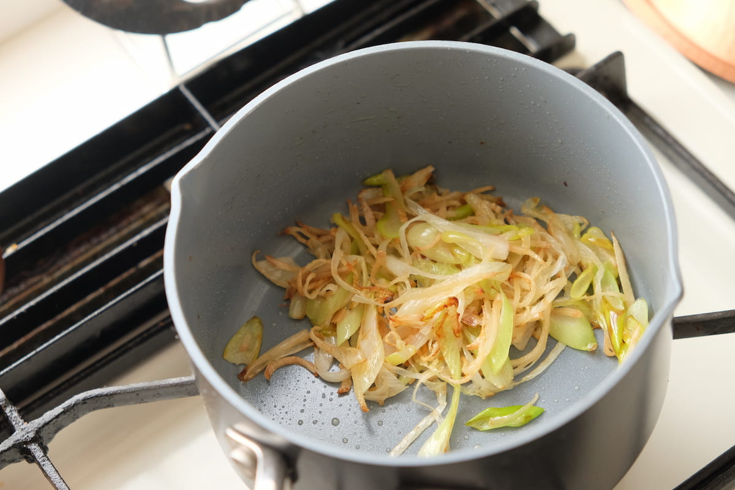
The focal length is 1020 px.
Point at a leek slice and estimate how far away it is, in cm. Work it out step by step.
Location: (503, 336)
Edge pixels: (496, 374), (507, 297)
Size in pixels = √((507 - 496)² + (374 - 297)²) = 78 px
True size ≈ 2.8 cm
Distance from the camera = focal length · true size / size in pixels = 1020 · 2.8 / 78 = 36.6 cm
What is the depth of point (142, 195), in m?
0.426
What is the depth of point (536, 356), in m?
0.382
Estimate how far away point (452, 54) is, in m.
0.367
